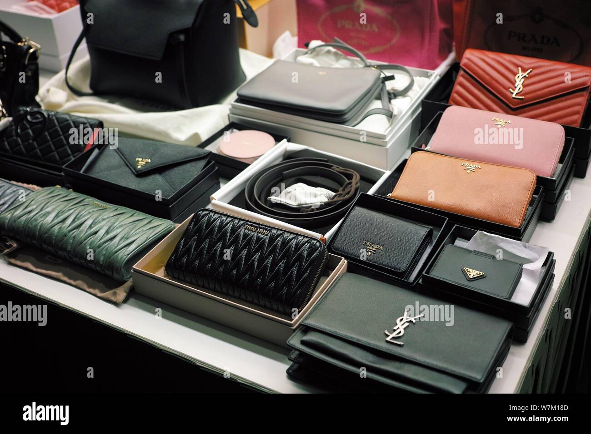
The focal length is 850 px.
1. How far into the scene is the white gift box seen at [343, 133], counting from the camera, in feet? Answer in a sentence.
Relative to the camera, the white gift box seen at [343, 133] sits at a depth of 4.5 feet.
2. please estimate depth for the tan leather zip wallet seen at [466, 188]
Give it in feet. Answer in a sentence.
In this image, the depth of the tan leather zip wallet seen at [466, 188] is roughly 3.8 feet.
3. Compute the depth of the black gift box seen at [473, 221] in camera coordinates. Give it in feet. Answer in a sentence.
From the viewpoint of this photo, the black gift box seen at [473, 221] is 3.8 feet away.
